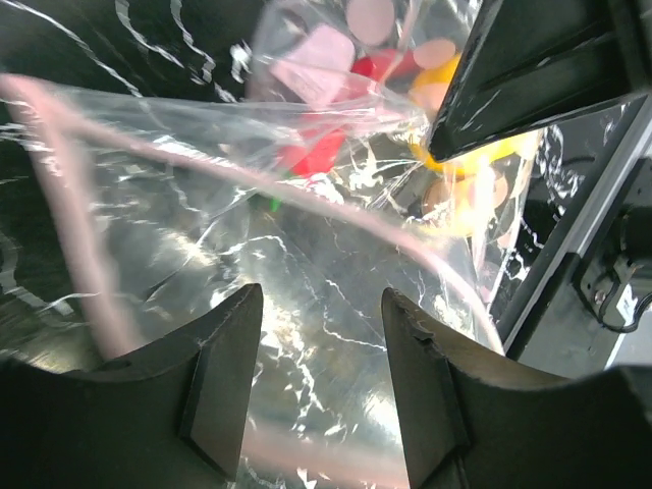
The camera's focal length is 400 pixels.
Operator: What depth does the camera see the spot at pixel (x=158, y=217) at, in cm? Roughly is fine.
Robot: 21
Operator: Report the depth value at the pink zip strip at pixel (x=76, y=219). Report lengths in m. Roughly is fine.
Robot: 0.20
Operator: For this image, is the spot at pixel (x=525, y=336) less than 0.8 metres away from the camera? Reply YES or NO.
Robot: YES
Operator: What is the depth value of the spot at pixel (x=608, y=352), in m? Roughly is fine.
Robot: 0.42
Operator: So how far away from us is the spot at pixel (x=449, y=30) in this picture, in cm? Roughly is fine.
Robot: 31
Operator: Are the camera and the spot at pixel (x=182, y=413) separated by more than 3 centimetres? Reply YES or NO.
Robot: YES
